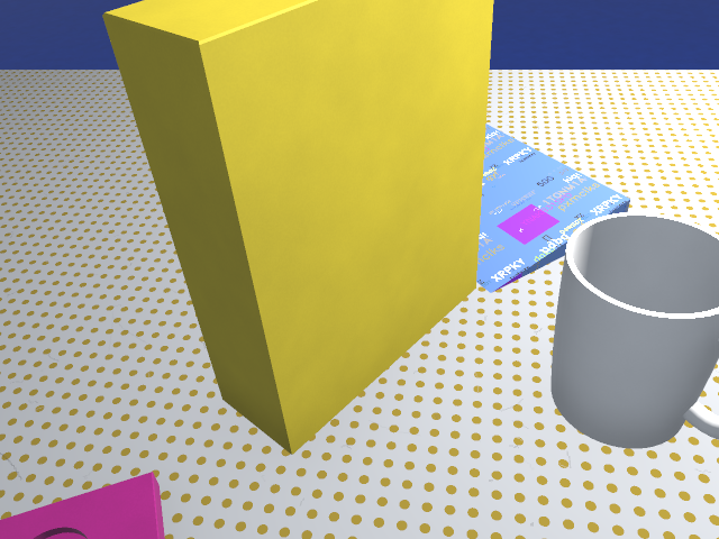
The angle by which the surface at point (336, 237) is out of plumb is 0 degrees.
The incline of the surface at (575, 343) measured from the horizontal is 88 degrees.
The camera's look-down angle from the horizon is 39 degrees.
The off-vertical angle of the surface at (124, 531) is 90 degrees.
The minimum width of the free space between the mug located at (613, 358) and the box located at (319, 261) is 2.7 inches.
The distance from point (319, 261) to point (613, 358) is 5.2 inches.
